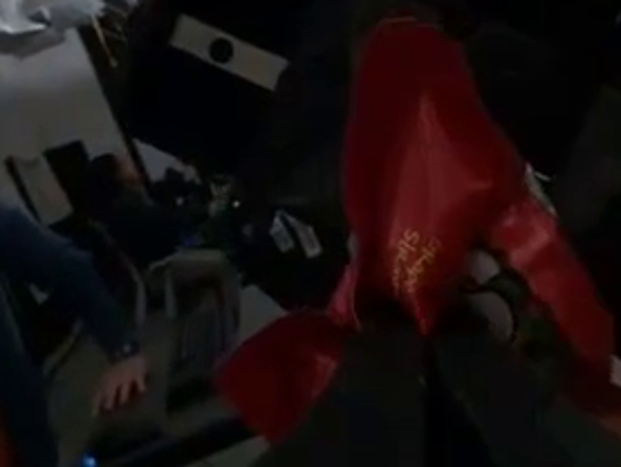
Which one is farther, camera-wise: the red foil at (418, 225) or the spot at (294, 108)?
spot at (294, 108)
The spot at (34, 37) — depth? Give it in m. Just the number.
5.165
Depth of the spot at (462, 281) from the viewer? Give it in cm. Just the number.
10.0
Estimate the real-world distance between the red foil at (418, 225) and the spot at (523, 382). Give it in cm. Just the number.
3.0
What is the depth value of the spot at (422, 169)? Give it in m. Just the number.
0.103
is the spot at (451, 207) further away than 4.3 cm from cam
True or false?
true
